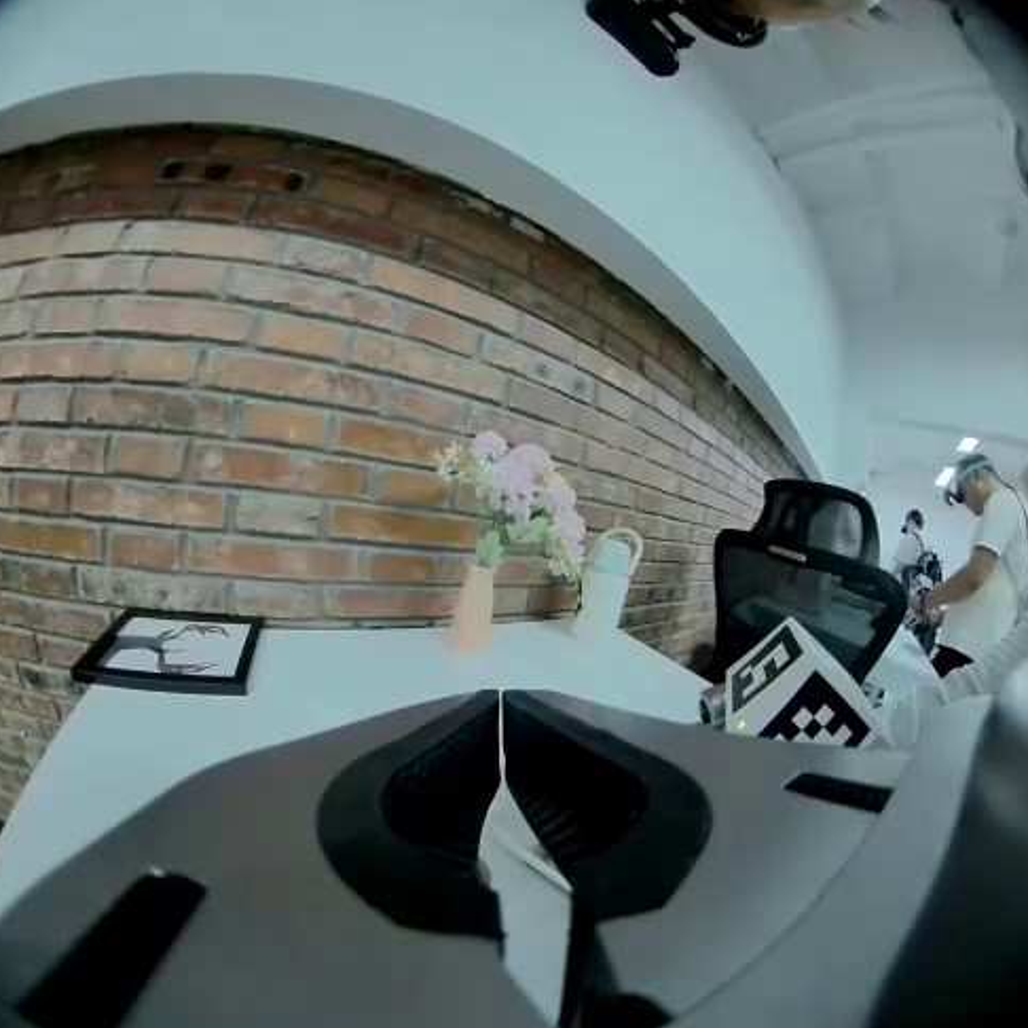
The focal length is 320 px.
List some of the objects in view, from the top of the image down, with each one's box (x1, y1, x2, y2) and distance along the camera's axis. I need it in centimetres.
1. pink flower bouquet: [436, 432, 586, 580]; 33.0 cm
2. white watering can: [573, 527, 643, 641]; 51.8 cm
3. pink vase: [451, 563, 495, 654]; 43.2 cm

